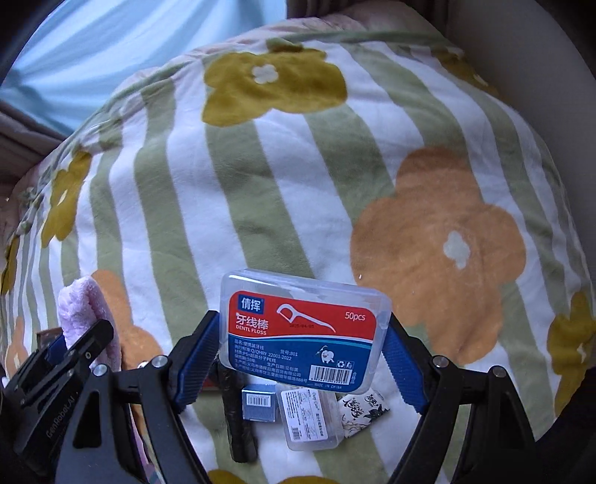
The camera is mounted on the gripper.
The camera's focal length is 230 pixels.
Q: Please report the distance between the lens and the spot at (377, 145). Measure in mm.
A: 249 mm
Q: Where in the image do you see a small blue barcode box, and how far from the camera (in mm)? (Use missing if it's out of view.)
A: (260, 406), 202 mm
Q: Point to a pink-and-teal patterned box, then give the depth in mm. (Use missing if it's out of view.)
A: missing
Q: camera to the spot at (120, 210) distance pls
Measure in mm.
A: 295 mm
